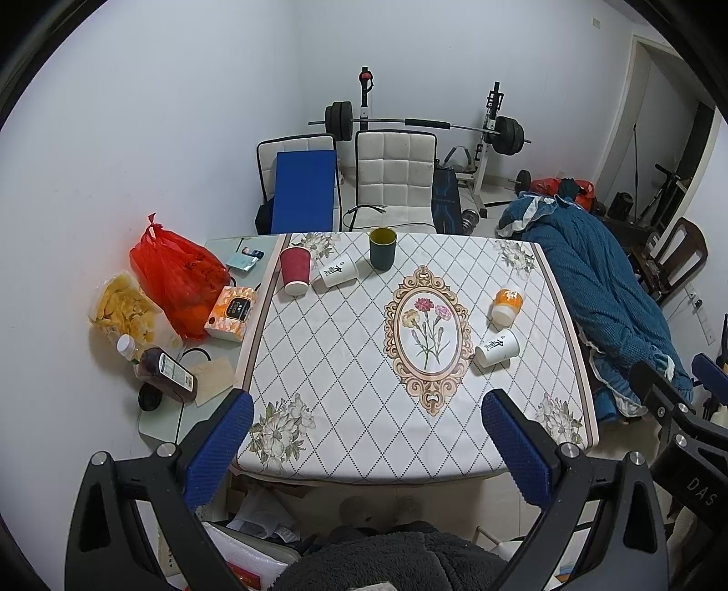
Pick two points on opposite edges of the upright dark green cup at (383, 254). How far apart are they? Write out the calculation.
True span ≈ 11.5 cm
Edge pixels: (383, 227), (383, 271)
Span in pixels = 271 − 227 = 44 px
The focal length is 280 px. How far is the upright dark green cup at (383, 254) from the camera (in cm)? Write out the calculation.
Depth = focal length × true span / span in pixels = 280 × 11.5 / 44 = 73.2 cm
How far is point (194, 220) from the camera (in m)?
0.770
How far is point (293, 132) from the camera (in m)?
1.628
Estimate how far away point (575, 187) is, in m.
1.838
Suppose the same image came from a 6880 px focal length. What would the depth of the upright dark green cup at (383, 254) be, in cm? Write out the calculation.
Depth = focal length × true span / span in pixels = 6880 × 11.5 / 44 = 1798.2 cm
